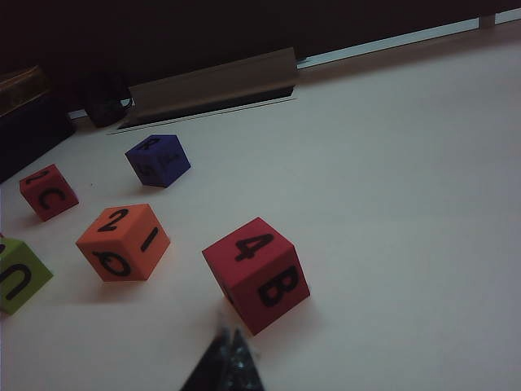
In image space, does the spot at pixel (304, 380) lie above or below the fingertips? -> below
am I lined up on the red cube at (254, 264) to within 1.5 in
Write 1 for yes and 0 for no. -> 0
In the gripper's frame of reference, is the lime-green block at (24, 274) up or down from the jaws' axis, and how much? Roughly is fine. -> 7 in down
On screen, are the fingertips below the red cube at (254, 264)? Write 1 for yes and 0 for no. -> 1
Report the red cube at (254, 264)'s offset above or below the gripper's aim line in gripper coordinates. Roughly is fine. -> 3 in down
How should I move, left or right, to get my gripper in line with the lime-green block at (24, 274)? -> left
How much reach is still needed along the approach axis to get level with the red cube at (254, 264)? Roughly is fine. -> 5 in
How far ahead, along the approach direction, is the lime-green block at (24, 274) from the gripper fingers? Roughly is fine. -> 8 in
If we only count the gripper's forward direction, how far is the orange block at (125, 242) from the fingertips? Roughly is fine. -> 7 in
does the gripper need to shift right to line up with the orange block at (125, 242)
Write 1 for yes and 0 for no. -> 0
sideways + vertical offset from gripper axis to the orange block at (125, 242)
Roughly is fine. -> 5 in left, then 5 in down
